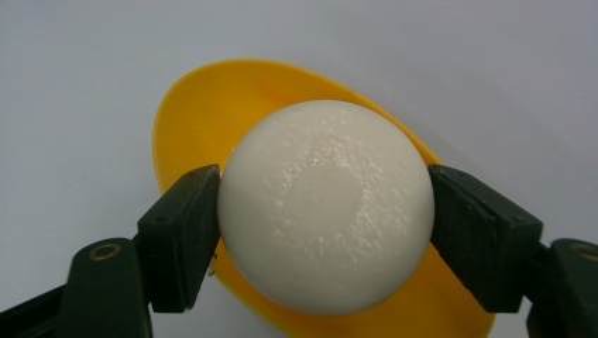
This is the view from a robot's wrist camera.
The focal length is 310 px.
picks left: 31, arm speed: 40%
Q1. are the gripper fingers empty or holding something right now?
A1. They're holding a rounded white object.

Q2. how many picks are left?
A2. 31 picks

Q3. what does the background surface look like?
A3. It's a plain, pale grey surface.

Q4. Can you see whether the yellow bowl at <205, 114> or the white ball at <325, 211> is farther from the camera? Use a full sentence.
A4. From the camera's viewpoint, the farther of the yellow bowl at <205, 114> and the white ball at <325, 211> is the yellow bowl.

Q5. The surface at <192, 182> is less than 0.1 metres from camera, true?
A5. yep

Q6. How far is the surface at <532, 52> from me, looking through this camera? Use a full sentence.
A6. Looking through the camera, the surface at <532, 52> is about 0.157 metres away.

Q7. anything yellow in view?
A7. Yes, a yellow dish.

